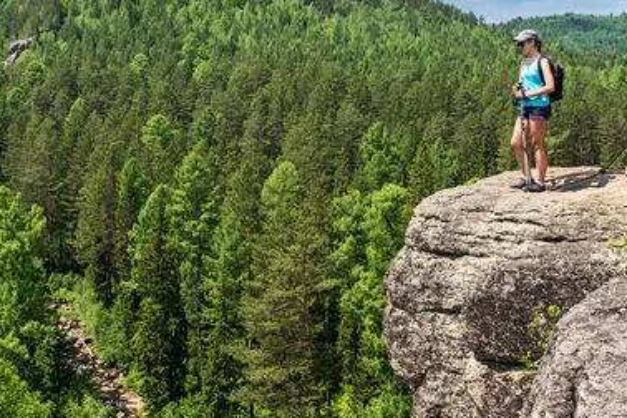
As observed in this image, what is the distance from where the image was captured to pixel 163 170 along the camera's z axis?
238 ft

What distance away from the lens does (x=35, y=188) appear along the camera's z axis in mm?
73419

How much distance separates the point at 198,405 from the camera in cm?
4141

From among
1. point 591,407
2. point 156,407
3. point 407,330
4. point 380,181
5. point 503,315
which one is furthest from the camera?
point 380,181

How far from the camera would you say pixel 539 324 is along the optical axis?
11.5 metres

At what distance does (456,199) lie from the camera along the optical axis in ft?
46.4

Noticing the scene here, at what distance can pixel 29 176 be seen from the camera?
72.9m

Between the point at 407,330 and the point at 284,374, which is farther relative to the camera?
the point at 284,374

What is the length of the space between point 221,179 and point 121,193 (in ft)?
37.1

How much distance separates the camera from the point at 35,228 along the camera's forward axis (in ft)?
144

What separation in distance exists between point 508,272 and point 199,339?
38.0m

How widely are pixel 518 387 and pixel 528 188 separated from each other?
3.52 meters

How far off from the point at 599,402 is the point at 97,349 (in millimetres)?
53403

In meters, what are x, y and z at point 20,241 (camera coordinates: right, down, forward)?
(-15.21, 1.68, 39.38)

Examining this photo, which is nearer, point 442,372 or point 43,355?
point 442,372

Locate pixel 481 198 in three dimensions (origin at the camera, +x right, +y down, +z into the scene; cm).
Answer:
(299, -20, 1379)

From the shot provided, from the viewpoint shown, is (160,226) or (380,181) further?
(380,181)

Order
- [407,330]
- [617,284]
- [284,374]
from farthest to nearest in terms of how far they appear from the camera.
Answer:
1. [284,374]
2. [407,330]
3. [617,284]

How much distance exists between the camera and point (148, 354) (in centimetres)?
4411

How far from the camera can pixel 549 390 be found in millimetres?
8400

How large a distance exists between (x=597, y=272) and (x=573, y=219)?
1108 millimetres

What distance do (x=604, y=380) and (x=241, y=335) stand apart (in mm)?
39957

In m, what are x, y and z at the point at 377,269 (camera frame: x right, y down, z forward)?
(3.14, 2.97, 38.42)
